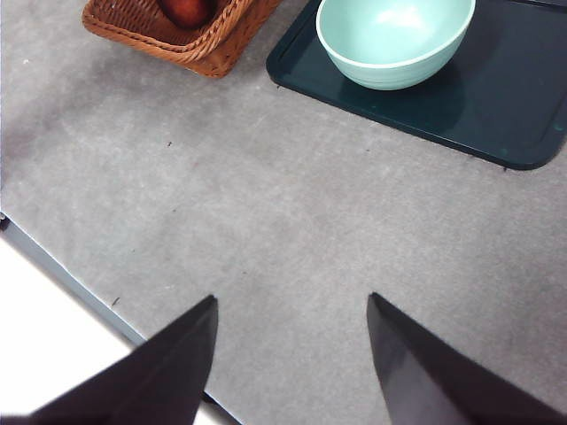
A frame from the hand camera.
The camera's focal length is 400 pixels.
Input: What 3D move, in the hand's own frame, puts the fingertips on the bowl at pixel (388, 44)? Roughly is fine. Tell me briefly.
Output: Head 9 centimeters right, 8 centimeters up and 29 centimeters forward.
Input: On which side, left or right, of the fingers is the dark tray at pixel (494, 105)? Tell me briefly.
Output: Going by the photo, right.
Input: What's the forward offset of the dark tray from the fingertips along the tool axis? Roughly is fine. Tell me briefly.
Output: 22 centimeters more.
Input: Should the gripper go up or down in the onboard camera view so it's aimed squarely at the dark tray? Tell me briefly.
Output: Should be up.
